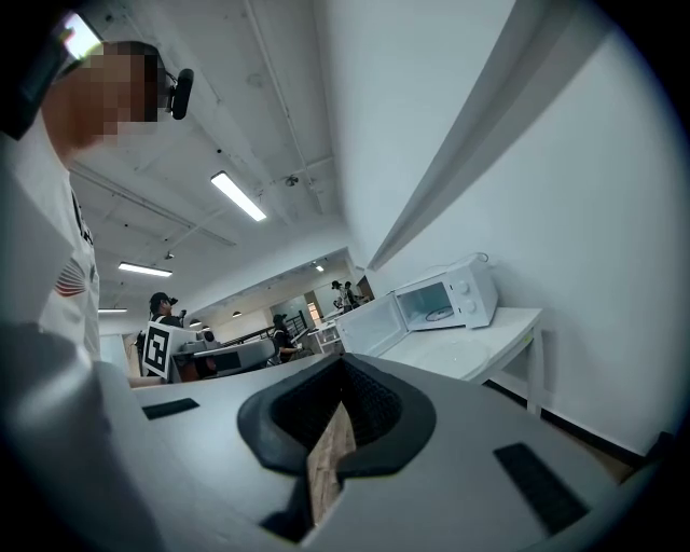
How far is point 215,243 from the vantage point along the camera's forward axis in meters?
3.410

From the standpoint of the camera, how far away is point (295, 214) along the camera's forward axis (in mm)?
3650

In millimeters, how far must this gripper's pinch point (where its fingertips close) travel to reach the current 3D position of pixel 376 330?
721

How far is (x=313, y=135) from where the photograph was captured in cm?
178.2

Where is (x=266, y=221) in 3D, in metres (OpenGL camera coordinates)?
(-1.798, 1.274, -3.514)

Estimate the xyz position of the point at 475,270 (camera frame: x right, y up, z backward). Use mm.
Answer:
(500, 22, -520)

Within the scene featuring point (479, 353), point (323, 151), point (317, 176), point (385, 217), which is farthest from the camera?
point (317, 176)

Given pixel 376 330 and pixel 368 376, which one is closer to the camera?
pixel 368 376

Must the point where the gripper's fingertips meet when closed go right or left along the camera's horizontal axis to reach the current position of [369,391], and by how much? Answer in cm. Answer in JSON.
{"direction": "right", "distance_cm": 2.0}

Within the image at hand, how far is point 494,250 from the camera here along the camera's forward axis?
63.3 centimetres

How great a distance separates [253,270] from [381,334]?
3.778 m

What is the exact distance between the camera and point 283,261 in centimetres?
370.8

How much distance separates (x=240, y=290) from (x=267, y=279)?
2.501 ft

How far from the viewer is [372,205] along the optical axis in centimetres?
161.8

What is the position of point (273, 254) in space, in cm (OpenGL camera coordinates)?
(-169.2, 50.5, -373.0)

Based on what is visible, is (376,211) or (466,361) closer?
(466,361)

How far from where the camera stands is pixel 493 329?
454 millimetres

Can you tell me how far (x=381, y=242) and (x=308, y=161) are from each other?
67.66 inches

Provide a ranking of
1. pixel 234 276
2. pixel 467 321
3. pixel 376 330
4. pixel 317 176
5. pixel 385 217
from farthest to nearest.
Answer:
pixel 234 276
pixel 317 176
pixel 385 217
pixel 376 330
pixel 467 321

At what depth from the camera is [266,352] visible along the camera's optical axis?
178mm

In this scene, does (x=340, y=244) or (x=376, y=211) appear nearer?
(x=376, y=211)

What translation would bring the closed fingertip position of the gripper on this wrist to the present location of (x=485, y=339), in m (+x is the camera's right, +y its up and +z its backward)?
(0.492, -0.163, -0.328)

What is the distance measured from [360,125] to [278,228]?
3.318 meters

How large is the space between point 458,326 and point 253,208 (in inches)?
113.36

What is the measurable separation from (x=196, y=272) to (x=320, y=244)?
351.5 cm

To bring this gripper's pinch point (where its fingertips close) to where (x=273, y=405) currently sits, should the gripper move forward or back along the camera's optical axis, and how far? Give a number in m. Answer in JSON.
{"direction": "back", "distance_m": 0.051}

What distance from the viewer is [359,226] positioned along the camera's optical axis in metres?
2.595
